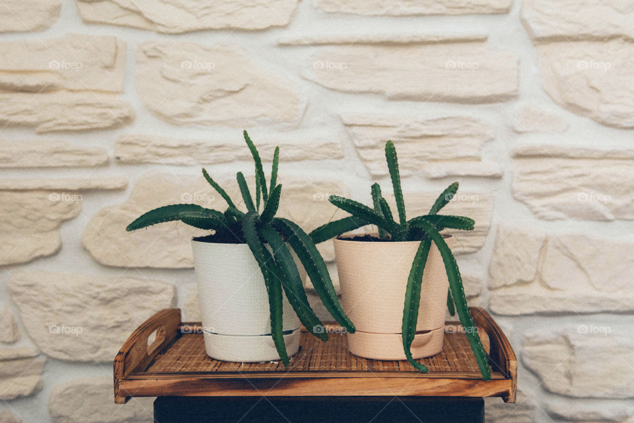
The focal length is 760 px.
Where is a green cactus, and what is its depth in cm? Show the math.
Position in the image: (415, 234)
Edges: (373, 184), (490, 377)
Apparent size = sqrt((490 - 373)**2 + (377 - 184)**2) = 226 px
True size ~ 24.8 cm
Distance from the camera = focal length * true size / apparent size = 760 * 24.8 / 226 = 83.4 cm
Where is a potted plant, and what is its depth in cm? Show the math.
Position in the image: (399, 275)
Edges: (386, 145), (425, 371)
Apparent size = sqrt((425 - 386)**2 + (371 - 145)**2) = 229 px
True size ~ 25.6 cm
Distance from the camera = focal length * true size / apparent size = 760 * 25.6 / 229 = 85.0 cm
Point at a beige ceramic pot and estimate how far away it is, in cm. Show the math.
Position in the image: (387, 297)
Edges: (354, 235), (420, 357)
Apparent size = sqrt((420 - 354)**2 + (357 - 235)**2) = 139 px
True size ~ 15.5 cm
Distance from the camera = focal length * true size / apparent size = 760 * 15.5 / 139 = 84.7 cm
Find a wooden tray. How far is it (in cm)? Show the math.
Position in the image: (306, 367)
Edges: (114, 363), (514, 367)
Apparent size = sqrt((514 - 114)**2 + (367 - 363)**2) = 400 px
True size ~ 42.2 cm
Distance from the camera = focal length * true size / apparent size = 760 * 42.2 / 400 = 80.2 cm
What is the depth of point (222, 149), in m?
1.048
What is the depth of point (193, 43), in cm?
104.8
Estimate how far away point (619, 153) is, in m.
1.026
